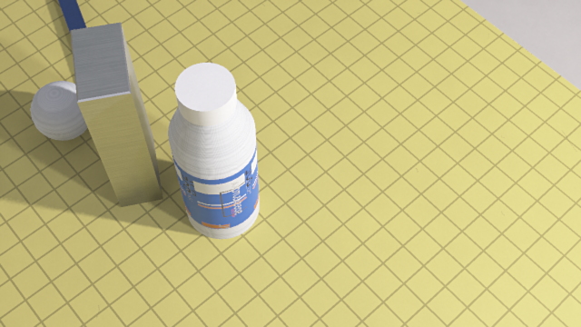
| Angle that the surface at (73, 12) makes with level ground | 0° |
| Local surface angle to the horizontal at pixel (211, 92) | 0° |
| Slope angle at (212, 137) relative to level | 67° |
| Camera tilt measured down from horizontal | 59° |
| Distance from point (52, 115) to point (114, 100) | 11.0 cm |
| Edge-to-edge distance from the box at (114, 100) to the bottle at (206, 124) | 1.6 cm |
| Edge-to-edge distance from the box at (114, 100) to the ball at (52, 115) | 1.6 cm |
